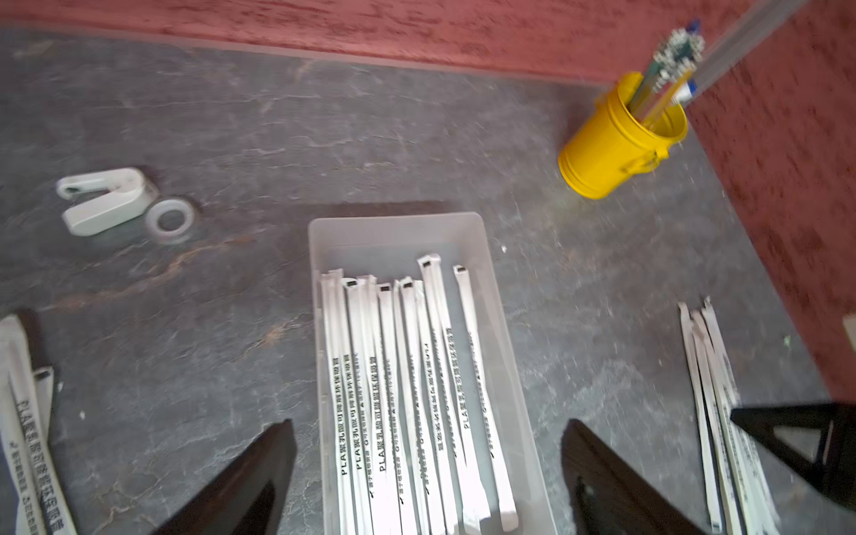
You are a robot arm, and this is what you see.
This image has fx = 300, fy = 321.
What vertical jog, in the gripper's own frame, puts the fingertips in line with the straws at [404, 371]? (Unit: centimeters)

13.1 cm down

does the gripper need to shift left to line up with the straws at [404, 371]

Yes

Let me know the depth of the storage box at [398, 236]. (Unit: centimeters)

33.2 cm

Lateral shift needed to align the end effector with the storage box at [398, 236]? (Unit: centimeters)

2.9 cm to the left

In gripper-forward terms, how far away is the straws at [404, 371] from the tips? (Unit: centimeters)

15.6 cm

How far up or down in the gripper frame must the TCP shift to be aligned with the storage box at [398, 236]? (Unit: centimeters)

3.6 cm down

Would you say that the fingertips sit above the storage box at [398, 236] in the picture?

No

